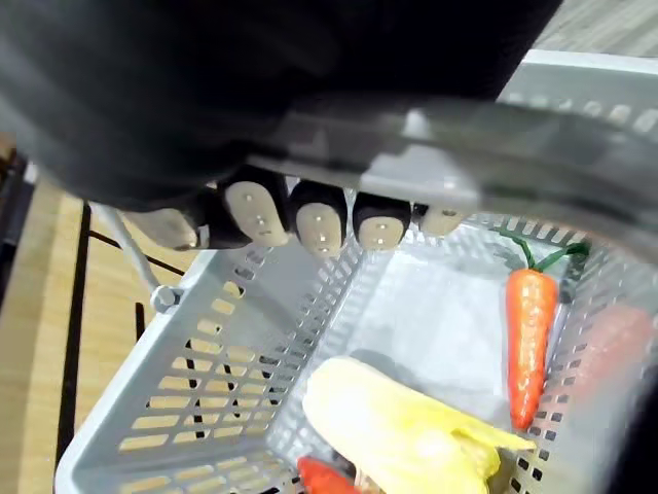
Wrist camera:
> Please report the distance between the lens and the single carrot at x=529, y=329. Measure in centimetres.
About 25.3 cm from the camera.
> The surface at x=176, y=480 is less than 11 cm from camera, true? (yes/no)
No.
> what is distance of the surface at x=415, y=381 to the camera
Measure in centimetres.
29.5 cm, roughly.
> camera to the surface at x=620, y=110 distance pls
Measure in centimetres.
Somewhere near 15.5 cm.
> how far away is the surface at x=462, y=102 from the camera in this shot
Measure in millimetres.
I'd say 52 mm.
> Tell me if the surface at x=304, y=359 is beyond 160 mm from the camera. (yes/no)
Yes.
